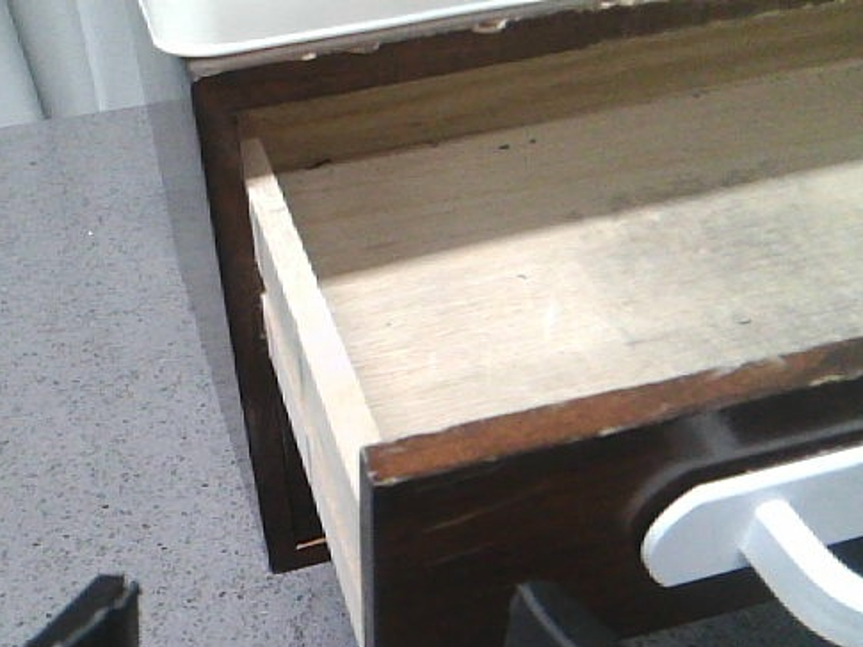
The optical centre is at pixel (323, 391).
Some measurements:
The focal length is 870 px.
pos of the white curved handle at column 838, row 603 relative to cam, x right, y down, z forward, in centimetres
=> (9.3, 3.8, 15.9)
